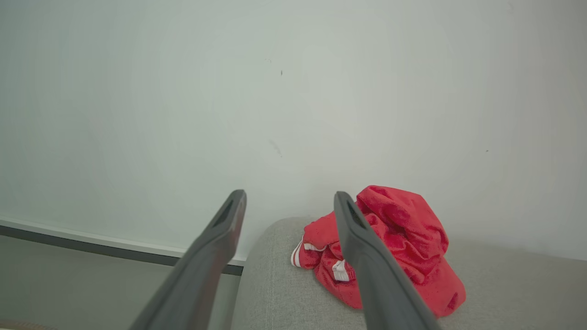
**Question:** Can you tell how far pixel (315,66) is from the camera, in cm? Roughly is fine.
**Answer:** About 47 cm.

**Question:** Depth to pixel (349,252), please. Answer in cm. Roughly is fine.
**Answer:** Roughly 9 cm from the viewpoint.

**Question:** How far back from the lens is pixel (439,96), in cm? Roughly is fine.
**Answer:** I'd say 50 cm.

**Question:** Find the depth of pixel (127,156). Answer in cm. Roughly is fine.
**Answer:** It's about 53 cm away.

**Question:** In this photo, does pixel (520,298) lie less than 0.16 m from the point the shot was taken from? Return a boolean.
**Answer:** false

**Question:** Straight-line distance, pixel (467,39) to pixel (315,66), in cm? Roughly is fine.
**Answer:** 33 cm

